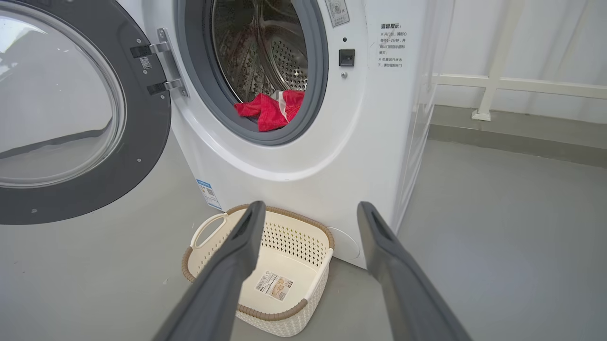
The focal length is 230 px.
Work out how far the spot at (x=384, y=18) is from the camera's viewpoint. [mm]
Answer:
~263 mm
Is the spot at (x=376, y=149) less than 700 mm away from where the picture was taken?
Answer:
yes
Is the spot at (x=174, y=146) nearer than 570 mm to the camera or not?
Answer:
no
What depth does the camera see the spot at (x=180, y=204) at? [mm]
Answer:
~891 mm
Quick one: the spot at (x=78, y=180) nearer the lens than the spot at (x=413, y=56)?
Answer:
no
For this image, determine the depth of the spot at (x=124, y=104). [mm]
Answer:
~470 mm
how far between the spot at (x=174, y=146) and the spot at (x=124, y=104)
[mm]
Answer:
~909 mm
